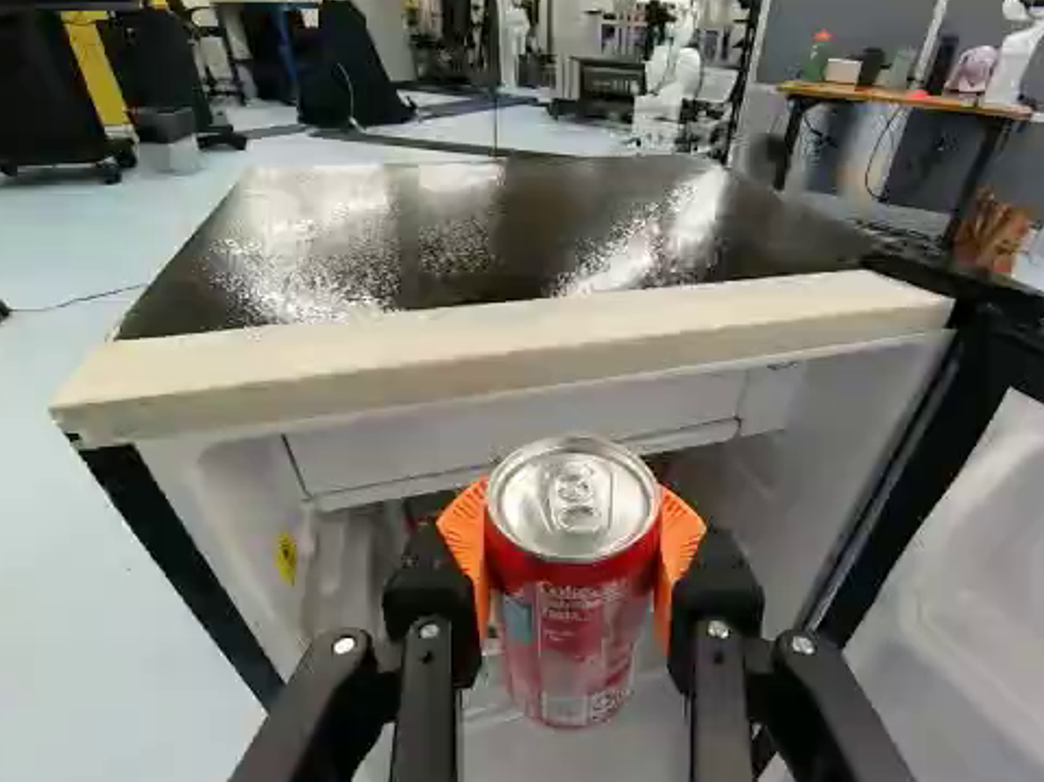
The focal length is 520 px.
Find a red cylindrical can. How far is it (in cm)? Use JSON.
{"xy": [569, 502], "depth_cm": 17.3}
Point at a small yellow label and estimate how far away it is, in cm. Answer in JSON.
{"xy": [284, 541], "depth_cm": 31.6}
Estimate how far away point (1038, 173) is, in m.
2.67
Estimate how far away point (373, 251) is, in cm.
33.7
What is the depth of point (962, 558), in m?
0.31
